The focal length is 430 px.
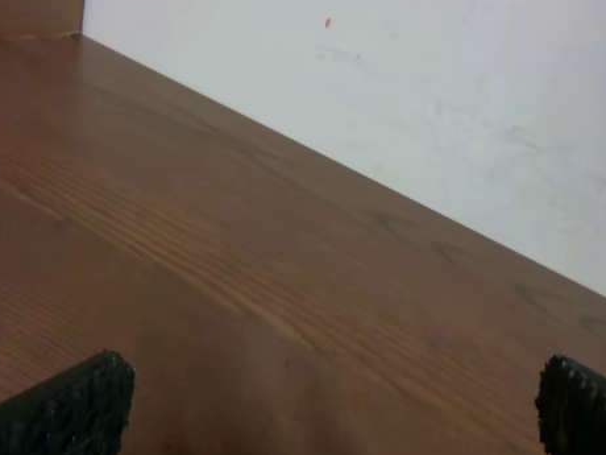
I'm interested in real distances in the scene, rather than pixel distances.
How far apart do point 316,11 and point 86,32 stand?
14.26 inches

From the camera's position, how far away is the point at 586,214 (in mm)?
537

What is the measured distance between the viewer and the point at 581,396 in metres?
0.077

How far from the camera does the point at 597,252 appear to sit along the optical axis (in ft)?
1.814

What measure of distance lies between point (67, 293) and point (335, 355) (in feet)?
0.623

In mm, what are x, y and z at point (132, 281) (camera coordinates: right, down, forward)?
(-122, 39, 320)

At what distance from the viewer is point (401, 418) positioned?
0.299 metres

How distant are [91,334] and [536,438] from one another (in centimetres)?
33.6

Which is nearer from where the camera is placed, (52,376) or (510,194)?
(52,376)

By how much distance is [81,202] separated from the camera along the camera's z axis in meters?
0.369

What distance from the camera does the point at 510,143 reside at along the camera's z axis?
53.3cm

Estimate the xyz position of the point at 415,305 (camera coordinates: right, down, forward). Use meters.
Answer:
(0.110, 0.076, 0.409)

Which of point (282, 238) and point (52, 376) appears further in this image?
point (282, 238)

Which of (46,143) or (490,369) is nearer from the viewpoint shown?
(490,369)

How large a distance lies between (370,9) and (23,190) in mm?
425

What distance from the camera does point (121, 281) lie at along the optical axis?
317 millimetres

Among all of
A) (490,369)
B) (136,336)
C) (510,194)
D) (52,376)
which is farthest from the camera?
(510,194)

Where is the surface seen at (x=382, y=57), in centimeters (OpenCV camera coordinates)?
(10.3, -21.9, 54.2)

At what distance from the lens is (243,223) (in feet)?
1.386

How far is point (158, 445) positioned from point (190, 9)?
558 mm

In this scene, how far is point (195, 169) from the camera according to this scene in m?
0.470

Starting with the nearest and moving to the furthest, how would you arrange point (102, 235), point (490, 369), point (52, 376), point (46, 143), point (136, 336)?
point (52, 376) < point (136, 336) < point (102, 235) < point (490, 369) < point (46, 143)

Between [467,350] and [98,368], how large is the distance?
0.360m
